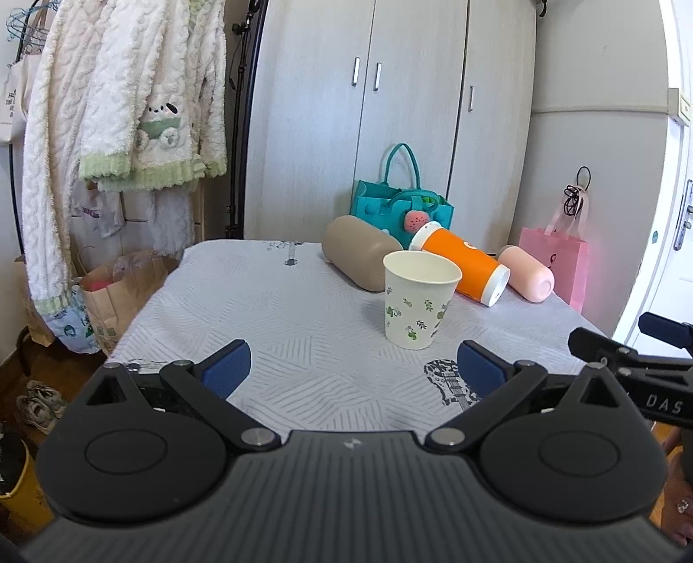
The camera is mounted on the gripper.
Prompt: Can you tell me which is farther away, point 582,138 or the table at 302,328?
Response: point 582,138

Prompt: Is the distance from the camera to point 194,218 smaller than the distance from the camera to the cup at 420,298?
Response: No.

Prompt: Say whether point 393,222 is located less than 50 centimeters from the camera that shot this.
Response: No.

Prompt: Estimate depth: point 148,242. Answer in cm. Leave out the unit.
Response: 109.5

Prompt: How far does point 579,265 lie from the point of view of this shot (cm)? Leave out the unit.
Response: 78.7

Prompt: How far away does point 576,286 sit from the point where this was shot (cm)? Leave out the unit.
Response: 80.3

